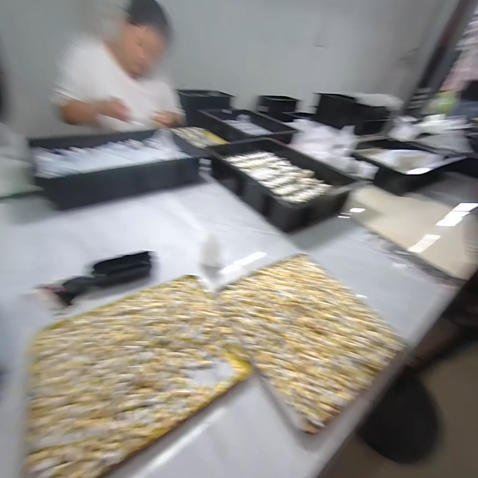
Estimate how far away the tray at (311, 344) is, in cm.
37.1
